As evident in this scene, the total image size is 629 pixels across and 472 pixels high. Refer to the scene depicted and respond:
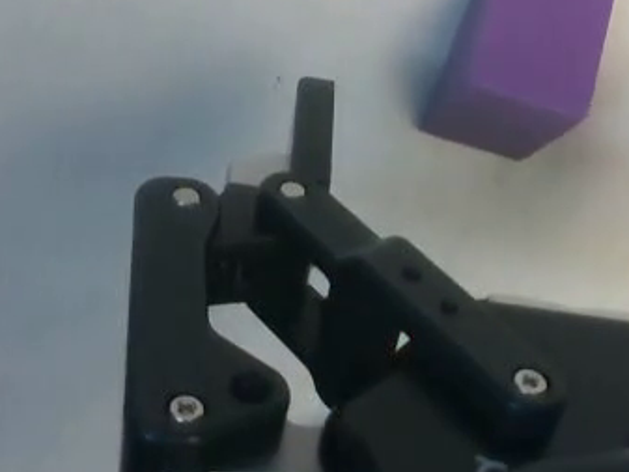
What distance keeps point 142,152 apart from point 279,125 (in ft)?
0.117

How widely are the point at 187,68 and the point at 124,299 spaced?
0.074m

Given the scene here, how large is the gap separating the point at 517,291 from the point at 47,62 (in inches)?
5.43

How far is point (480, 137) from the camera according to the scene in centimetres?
27.8

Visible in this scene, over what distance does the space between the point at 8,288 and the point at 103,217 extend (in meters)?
0.037

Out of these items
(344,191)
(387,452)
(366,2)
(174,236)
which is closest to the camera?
(387,452)

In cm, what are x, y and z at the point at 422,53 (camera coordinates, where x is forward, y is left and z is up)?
(27.6, -2.6, 4.4)

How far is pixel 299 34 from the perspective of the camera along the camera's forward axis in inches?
10.79

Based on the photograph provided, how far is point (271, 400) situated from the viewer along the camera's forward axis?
0.147 metres

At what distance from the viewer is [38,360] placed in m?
0.333

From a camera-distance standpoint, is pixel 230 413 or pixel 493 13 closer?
pixel 230 413

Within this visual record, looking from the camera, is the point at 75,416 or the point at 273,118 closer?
the point at 273,118

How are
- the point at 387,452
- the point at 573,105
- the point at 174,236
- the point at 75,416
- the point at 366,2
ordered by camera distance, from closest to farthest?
1. the point at 387,452
2. the point at 174,236
3. the point at 573,105
4. the point at 366,2
5. the point at 75,416

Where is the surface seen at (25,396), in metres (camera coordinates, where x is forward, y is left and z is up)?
(0.341, 0.086, -0.048)

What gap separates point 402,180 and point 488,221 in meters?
0.027

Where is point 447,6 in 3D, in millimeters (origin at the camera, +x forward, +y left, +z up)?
(269, -31, 54)

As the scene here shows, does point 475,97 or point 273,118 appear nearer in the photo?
point 475,97

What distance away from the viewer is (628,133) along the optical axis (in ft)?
0.938

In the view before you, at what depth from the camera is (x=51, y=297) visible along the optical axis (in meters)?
0.320

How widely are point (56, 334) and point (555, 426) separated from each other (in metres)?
0.218

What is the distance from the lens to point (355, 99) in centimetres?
28.3

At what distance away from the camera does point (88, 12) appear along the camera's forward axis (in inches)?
10.75

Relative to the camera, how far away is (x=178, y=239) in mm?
173
